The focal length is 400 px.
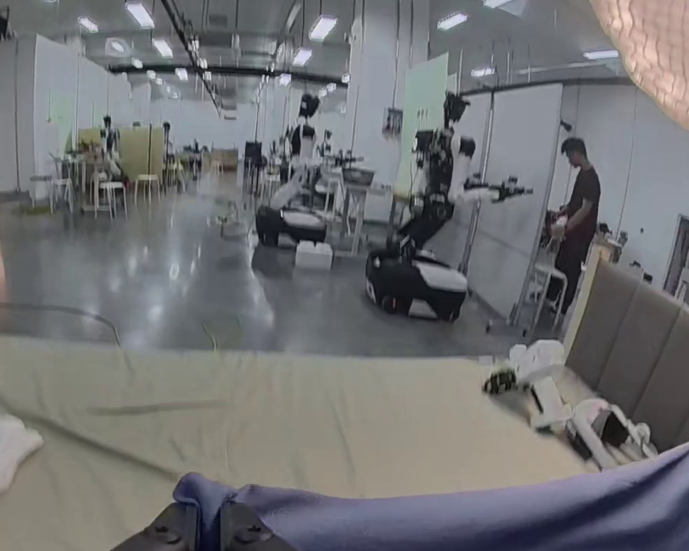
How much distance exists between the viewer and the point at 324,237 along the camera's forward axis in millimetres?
3875

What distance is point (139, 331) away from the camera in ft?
6.00

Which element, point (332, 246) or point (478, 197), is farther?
point (332, 246)

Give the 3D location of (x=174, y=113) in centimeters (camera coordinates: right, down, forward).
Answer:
(-265.9, -286.2, 607.1)

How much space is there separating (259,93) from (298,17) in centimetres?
167.6

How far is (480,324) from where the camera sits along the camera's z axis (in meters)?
2.89

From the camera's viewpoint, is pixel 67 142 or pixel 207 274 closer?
pixel 207 274

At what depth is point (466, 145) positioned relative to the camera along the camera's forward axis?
2.43 meters

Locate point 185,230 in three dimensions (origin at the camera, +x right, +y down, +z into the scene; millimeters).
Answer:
(-1680, -522, 4068)

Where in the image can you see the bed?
(90, 418)

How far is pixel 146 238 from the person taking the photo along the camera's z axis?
3.59 m

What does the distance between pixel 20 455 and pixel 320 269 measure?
9.951ft

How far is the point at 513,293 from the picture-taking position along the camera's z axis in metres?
2.91

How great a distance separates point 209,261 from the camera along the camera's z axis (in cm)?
320.8

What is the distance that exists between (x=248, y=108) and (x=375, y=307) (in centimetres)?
516.2

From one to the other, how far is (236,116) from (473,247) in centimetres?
481.9

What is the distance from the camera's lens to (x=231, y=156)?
6.28 meters

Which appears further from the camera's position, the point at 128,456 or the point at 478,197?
the point at 478,197
